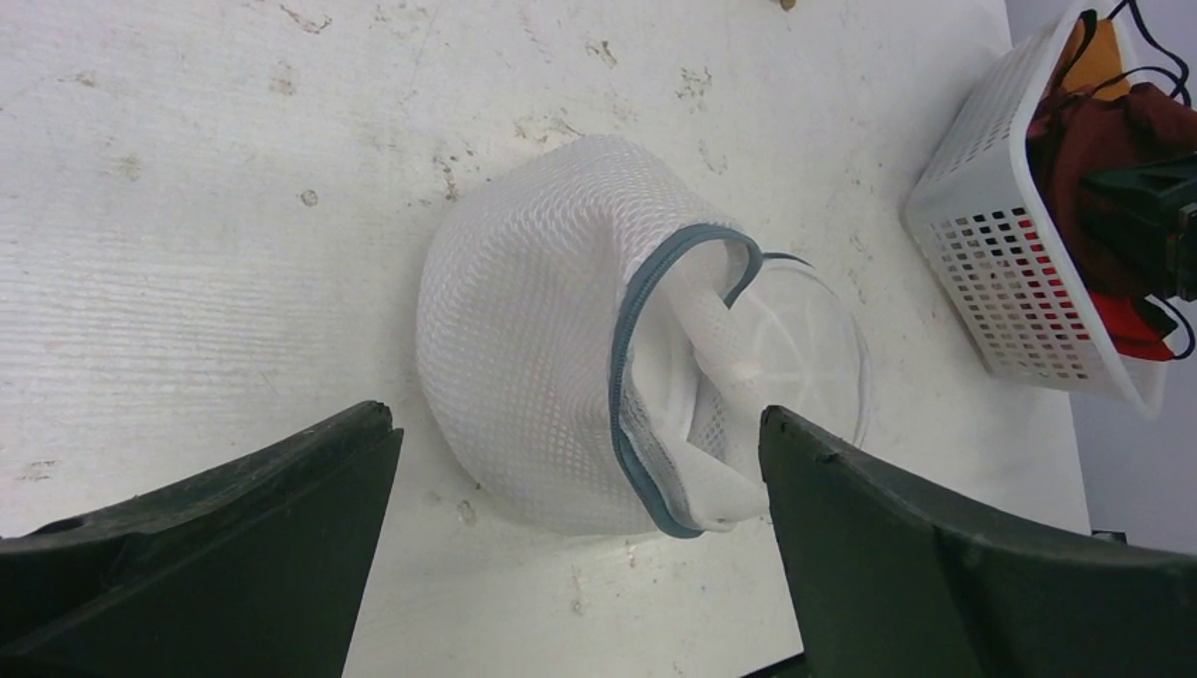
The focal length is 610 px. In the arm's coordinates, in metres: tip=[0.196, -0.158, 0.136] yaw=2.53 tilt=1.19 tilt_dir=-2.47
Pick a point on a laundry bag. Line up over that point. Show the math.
Laundry bag: at (617, 401)
Going straight down, the gripper lands at: (441, 434)
Gap right in the image: about 0.013 m
Gap up in the image: about 0.004 m
Image right, in the arm's axes = (cos(yaw), sin(yaw)) = (cos(2.53), sin(2.53)) = (-0.819, 0.574)
Image up, in the arm's axes = (-sin(yaw), cos(yaw)) = (-0.574, -0.819)
Move = gap right * image right + gap up * image up = 0.013 * (-0.819, 0.574) + 0.004 * (-0.574, -0.819) = (-0.013, 0.004) m
Goal = tip + move = (0.196, -0.158) + (-0.013, 0.004) = (0.183, -0.154) m
Distance to move = sqrt((-0.013)^2 + 0.004^2) = 0.014 m
Lined up before moving (within 0.02 m)? 0.014 < 0.02, so yes
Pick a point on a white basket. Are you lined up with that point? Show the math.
White basket: at (978, 225)
Going straight down, the gripper lands at: (441, 434)
Gap right in the image: about 0.385 m
Gap up in the image: about 0.167 m
Image right, in the arm's axes = (cos(yaw), sin(yaw)) = (cos(2.53), sin(2.53)) = (-0.819, 0.574)
Image up, in the arm's axes = (-sin(yaw), cos(yaw)) = (-0.574, -0.819)
Move = gap right * image right + gap up * image up = 0.385 * (-0.819, 0.574) + 0.167 * (-0.574, -0.819) = (-0.411, 0.084) m
Goal = tip + move = (0.196, -0.158) + (-0.411, 0.084) = (-0.215, -0.074) m
Distance to move = sqrt((-0.411)^2 + 0.084^2) = 0.419 m
Lined up (within 0.02 m)? 0.419 >= 0.02, so no
